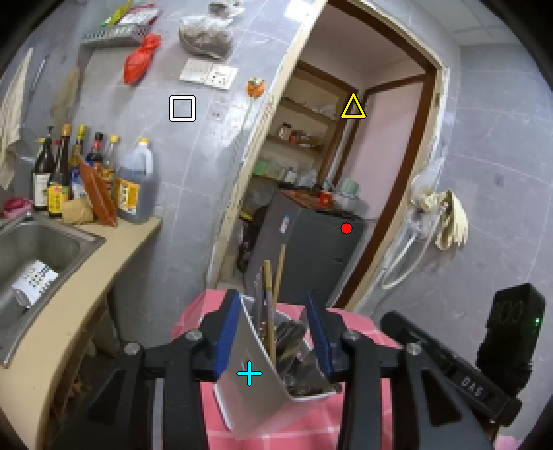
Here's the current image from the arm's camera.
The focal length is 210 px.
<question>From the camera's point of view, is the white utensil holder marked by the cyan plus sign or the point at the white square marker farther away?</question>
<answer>My answer is the point at the white square marker.</answer>
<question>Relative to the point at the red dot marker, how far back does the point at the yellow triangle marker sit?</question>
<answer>By about 43 cm.</answer>
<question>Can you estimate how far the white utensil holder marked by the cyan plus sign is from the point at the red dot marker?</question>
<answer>The distance is about 120 cm.</answer>
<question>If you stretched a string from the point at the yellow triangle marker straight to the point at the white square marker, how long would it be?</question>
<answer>Around 181 cm, point to point.</answer>
